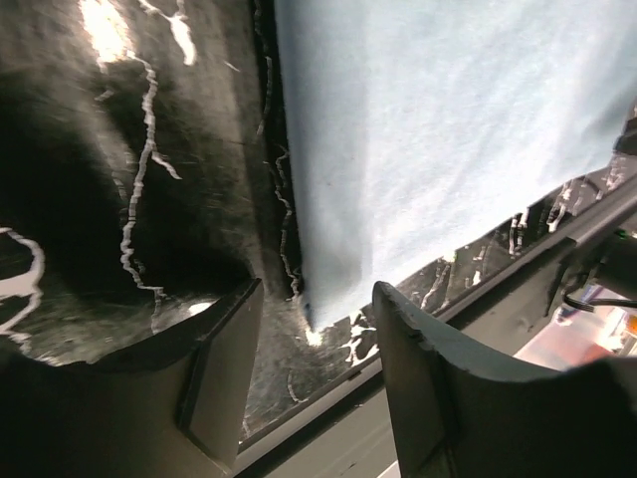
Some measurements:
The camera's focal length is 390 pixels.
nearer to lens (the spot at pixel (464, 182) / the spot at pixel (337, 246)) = the spot at pixel (337, 246)
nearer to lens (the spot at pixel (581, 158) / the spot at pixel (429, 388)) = the spot at pixel (429, 388)
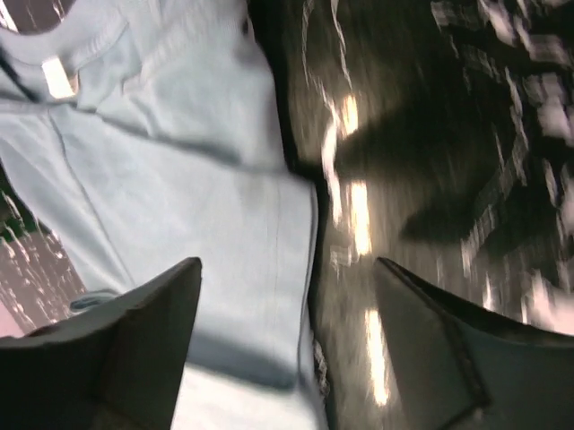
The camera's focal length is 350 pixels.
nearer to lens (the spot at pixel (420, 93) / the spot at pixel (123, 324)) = the spot at pixel (123, 324)
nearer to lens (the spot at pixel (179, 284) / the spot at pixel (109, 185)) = the spot at pixel (179, 284)
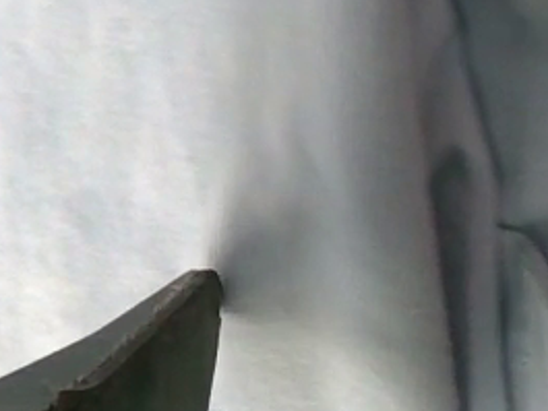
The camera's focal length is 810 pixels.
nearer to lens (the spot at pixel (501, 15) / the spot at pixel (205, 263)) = the spot at pixel (501, 15)
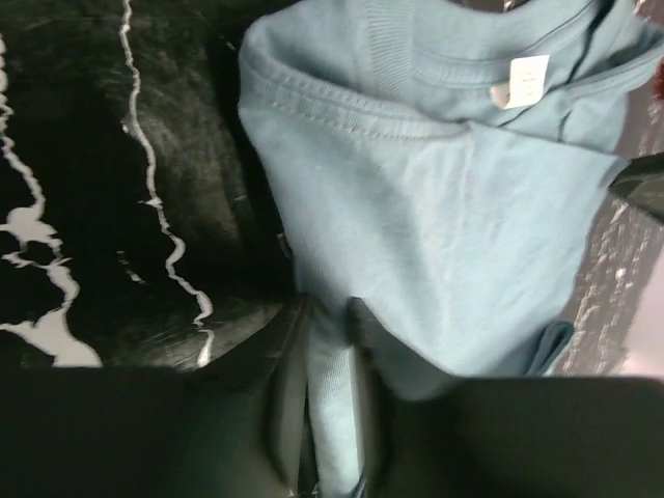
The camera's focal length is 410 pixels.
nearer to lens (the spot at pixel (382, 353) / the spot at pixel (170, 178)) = the spot at pixel (382, 353)
